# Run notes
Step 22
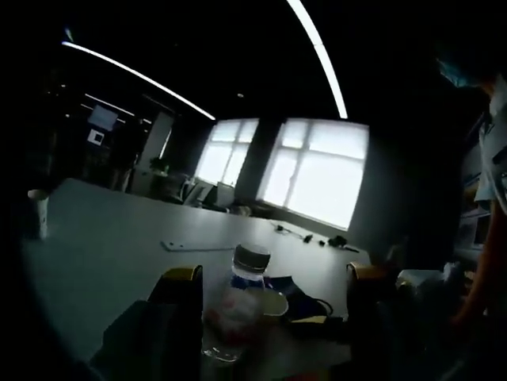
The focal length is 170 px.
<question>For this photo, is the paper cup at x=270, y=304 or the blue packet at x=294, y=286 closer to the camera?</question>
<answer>The paper cup</answer>
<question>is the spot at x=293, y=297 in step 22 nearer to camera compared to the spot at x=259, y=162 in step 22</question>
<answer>Yes</answer>
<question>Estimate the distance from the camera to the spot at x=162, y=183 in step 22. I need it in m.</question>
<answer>Approx. 2.64 m</answer>
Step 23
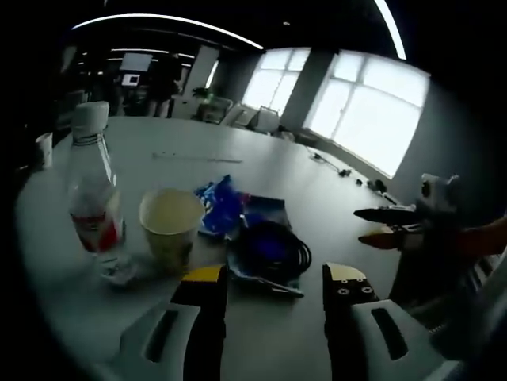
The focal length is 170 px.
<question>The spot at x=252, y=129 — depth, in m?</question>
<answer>Approx. 2.27 m</answer>
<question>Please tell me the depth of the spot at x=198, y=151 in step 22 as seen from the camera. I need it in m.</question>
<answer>Approx. 4.40 m</answer>
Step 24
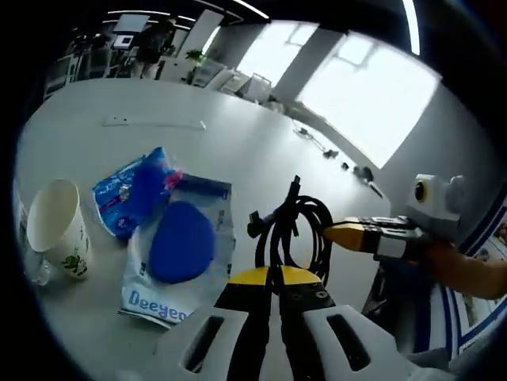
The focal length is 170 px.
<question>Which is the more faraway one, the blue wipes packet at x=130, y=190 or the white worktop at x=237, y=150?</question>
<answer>The white worktop</answer>
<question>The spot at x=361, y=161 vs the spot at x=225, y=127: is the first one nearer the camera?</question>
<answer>No</answer>
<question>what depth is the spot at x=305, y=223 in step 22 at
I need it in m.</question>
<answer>Approx. 2.56 m</answer>
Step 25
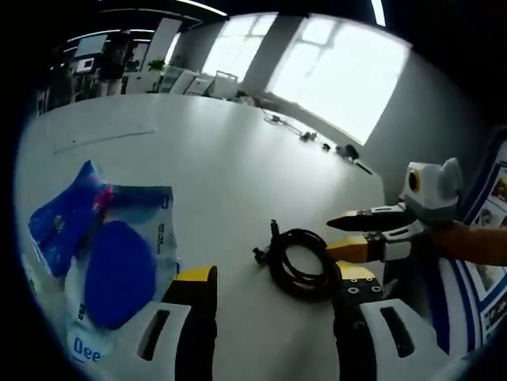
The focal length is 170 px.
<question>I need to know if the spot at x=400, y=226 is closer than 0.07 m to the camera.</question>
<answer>No</answer>
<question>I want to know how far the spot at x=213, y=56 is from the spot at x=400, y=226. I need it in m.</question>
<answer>Approx. 4.42 m</answer>
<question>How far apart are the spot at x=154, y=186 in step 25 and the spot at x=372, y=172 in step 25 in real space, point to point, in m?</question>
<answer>Approx. 1.44 m</answer>
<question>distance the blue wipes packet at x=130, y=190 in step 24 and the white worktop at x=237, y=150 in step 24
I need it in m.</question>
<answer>Approx. 0.29 m</answer>
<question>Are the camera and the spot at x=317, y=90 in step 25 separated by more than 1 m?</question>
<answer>Yes</answer>
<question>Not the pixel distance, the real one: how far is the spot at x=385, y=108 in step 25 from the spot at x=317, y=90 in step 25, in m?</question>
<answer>Approx. 0.94 m</answer>
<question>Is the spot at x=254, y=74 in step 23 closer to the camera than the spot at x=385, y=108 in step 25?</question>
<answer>No</answer>
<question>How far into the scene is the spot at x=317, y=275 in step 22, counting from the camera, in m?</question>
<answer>Approx. 0.58 m</answer>
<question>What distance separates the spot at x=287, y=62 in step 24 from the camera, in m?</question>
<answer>Approx. 2.47 m</answer>
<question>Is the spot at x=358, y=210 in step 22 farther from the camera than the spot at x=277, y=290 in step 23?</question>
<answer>Yes</answer>
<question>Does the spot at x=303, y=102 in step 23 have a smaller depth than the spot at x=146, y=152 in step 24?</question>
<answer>No</answer>
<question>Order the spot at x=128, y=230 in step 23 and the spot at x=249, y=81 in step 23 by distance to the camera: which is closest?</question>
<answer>The spot at x=128, y=230 in step 23</answer>
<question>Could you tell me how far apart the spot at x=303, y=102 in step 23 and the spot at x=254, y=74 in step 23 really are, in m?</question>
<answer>Approx. 1.99 m</answer>
